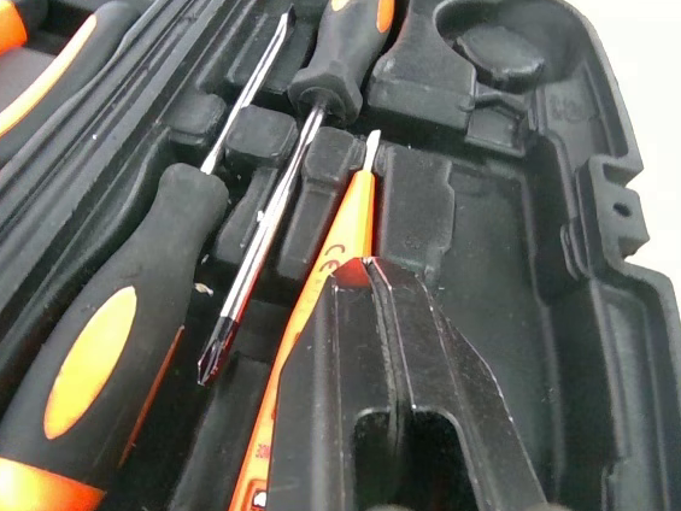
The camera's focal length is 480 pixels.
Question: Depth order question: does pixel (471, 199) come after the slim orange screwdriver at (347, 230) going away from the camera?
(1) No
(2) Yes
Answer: 2

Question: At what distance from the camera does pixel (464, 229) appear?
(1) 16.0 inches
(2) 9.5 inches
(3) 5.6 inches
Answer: 3

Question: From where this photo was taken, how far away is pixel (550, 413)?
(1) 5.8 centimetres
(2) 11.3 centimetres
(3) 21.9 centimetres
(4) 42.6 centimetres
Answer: 2

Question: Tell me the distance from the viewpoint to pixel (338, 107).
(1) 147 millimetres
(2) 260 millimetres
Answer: 1

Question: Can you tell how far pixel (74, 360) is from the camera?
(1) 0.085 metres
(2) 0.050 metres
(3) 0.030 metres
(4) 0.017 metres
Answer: 1

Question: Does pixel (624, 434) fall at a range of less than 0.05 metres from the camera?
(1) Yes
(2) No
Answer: 2

